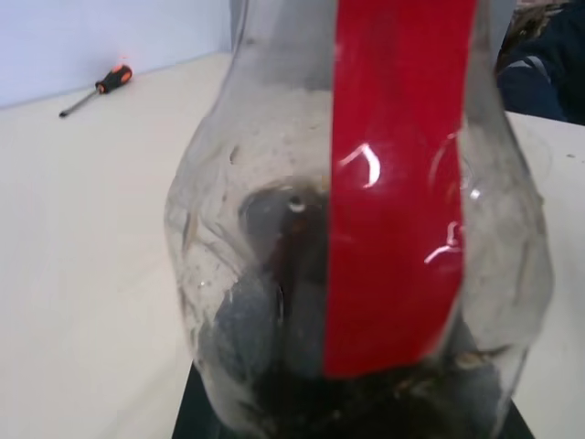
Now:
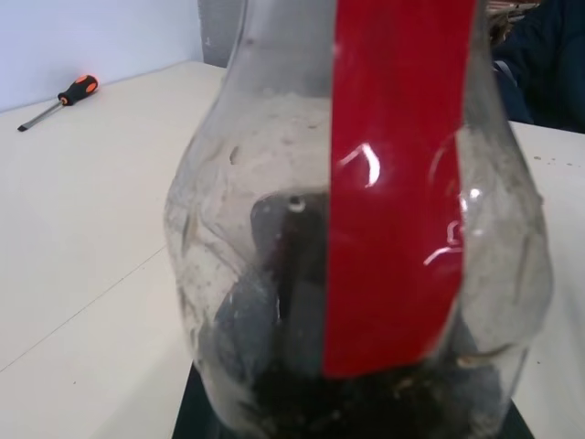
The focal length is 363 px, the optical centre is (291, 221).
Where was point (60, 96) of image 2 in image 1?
[98, 84]
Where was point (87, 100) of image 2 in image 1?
[121, 89]
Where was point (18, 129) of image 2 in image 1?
[59, 115]
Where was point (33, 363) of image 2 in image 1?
[82, 333]
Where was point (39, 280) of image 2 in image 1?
[84, 257]
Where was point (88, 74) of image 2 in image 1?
[123, 63]
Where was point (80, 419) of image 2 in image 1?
[128, 385]
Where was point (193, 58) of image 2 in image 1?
[221, 50]
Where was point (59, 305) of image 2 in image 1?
[104, 281]
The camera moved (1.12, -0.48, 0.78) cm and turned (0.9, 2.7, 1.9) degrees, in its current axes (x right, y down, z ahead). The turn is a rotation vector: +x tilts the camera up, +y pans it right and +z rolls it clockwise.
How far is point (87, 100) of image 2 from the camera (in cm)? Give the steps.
Match in image 1: (121, 89)
Lens distortion: small
With the camera's turn undone = (121, 89) rotated by (-0.9, -2.7, -1.9) degrees = (96, 98)
Parallax in x = 96 - 87 = 9 px, too small to triangulate
Depth ≈ 54.4 cm
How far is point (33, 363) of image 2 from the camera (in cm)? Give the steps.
Match in image 1: (82, 333)
Lens distortion: small
With the camera's turn undone = (82, 333) rotated by (-0.9, -2.7, -1.9) degrees = (62, 350)
Parallax in x = 62 - 33 = 29 px
Pixels from centre = 62 - 291 = -229 px
Depth = (focal length × move right - pixels from centre × move ahead) / parallax = (363 × 1.12 - (-229) × 0.78) / 29 = (406.56 - (-178.62)) / 29 = 585.18 / 29 = 20.2 cm
